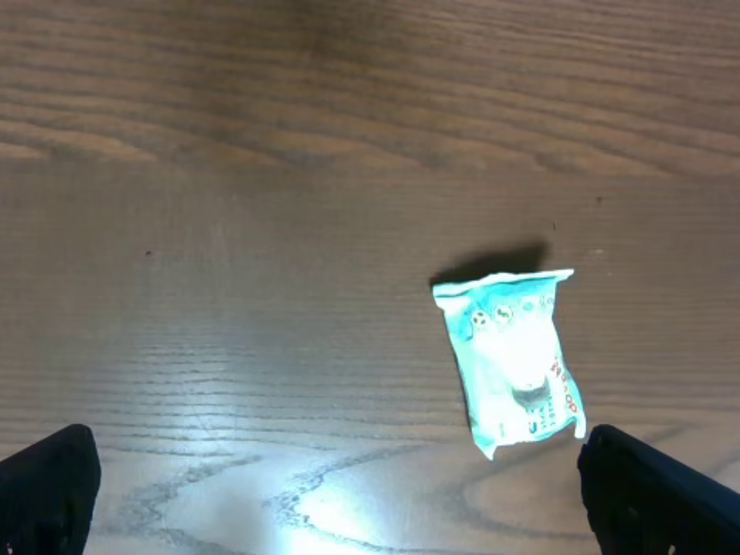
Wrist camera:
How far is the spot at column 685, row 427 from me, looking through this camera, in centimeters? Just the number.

37.9

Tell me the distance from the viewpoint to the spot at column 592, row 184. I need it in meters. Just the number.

0.352

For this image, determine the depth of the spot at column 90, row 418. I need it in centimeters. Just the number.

28.8

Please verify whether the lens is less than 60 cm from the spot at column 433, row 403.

yes

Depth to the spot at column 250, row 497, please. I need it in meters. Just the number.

0.312

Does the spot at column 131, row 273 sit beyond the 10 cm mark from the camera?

yes

